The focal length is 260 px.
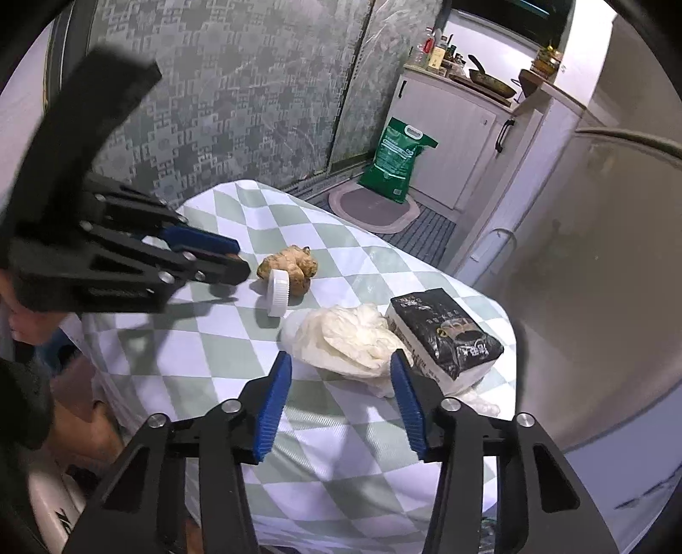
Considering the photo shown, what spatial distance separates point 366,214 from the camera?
3.759 feet

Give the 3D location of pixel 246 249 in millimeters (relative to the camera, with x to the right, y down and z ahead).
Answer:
(-77, -32, 205)

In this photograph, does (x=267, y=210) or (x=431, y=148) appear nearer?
(x=267, y=210)

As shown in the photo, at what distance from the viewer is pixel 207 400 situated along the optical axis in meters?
0.111

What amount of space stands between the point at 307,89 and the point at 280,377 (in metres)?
0.860

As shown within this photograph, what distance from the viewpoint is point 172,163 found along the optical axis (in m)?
0.449

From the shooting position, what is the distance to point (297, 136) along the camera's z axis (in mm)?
770

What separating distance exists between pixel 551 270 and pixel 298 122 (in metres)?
0.818

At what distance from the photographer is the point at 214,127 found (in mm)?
486

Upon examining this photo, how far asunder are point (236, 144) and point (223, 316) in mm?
618

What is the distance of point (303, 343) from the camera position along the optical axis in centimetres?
13.4

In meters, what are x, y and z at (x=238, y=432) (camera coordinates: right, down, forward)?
(-0.031, 0.044, 0.066)

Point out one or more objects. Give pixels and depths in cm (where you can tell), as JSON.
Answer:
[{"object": "white wrap", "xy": [350, 337], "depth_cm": 13.2}, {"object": "black packet", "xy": [443, 333], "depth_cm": 15.0}, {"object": "white lid", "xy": [278, 292], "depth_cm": 15.4}, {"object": "ginger", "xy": [292, 266]}]

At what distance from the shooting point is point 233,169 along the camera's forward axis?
0.634m

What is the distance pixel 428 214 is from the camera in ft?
4.321

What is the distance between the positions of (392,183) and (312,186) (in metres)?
0.456

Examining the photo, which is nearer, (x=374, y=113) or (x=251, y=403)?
(x=251, y=403)

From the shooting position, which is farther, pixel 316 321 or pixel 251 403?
pixel 316 321
